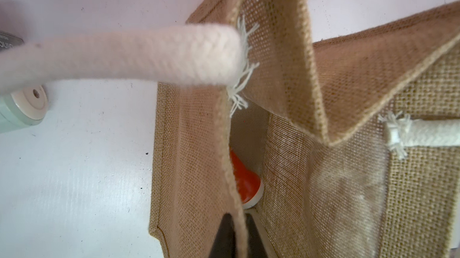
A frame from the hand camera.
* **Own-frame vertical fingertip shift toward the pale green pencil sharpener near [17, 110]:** up
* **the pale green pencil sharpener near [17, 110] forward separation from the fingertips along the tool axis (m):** 0.093
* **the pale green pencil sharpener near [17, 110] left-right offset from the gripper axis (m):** 0.189 left
